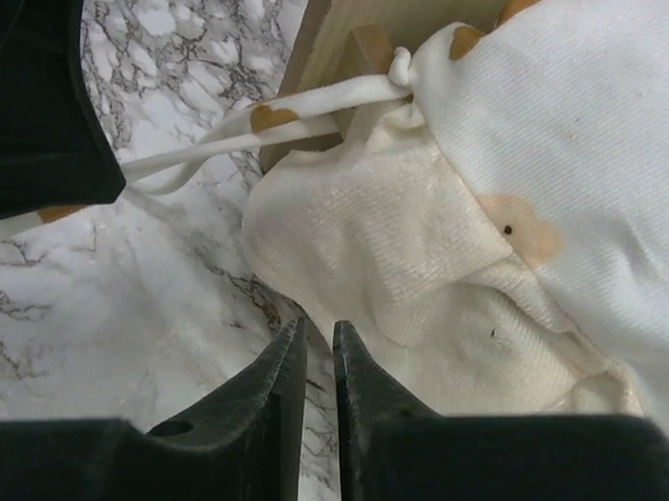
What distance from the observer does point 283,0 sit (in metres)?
0.35

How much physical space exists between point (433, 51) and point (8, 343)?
0.23m

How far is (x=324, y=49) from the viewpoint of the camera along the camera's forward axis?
19.8 cm

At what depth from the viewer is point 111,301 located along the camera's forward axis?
0.832 feet

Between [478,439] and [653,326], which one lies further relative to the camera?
[653,326]

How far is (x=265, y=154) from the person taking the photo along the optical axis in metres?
0.29

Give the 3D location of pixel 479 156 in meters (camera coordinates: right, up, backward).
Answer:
(0.046, 0.030, -0.159)

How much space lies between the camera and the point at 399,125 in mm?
175

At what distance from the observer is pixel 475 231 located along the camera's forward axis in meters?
0.16

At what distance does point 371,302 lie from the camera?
187mm

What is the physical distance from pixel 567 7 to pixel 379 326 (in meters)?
0.12

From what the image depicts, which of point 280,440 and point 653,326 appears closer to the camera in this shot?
point 280,440

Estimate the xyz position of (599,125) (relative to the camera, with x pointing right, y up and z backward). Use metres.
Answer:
(0.077, 0.036, -0.144)

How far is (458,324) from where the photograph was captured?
0.18 m

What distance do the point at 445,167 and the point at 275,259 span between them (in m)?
0.07

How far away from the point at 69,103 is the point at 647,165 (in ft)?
0.55

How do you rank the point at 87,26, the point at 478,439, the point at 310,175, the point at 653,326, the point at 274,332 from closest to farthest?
the point at 478,439
the point at 653,326
the point at 310,175
the point at 274,332
the point at 87,26

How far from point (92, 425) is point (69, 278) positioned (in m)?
0.25

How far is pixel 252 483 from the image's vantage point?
2.66 inches

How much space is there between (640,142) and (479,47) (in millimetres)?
54

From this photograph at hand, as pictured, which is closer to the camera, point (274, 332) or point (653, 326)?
point (653, 326)

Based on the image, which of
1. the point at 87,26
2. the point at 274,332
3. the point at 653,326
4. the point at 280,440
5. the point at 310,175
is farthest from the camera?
the point at 87,26

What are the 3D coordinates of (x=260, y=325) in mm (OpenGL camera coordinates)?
(-40, -41, -272)
